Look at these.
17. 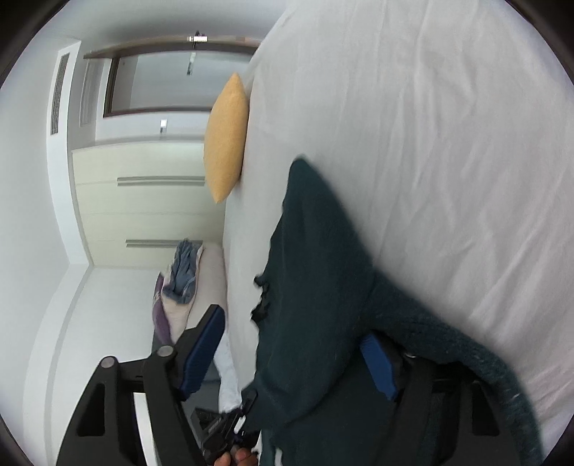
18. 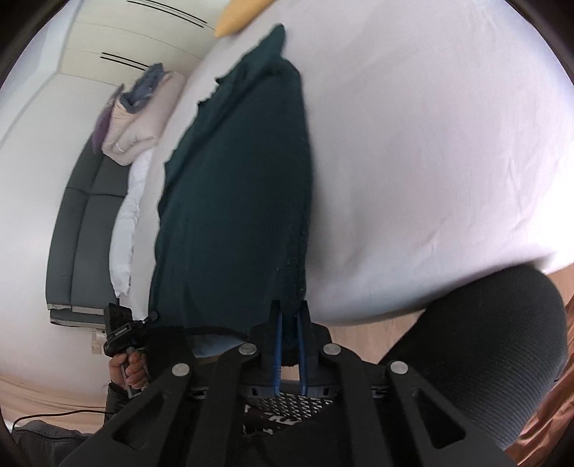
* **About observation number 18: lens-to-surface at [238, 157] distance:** 0.25 meters
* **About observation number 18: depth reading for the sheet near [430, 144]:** 0.10 meters
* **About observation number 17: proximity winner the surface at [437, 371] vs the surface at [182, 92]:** the surface at [437, 371]
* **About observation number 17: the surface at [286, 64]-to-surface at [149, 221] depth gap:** 1.94 meters
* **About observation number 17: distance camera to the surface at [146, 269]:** 2.47 meters
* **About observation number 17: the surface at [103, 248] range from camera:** 2.15 meters
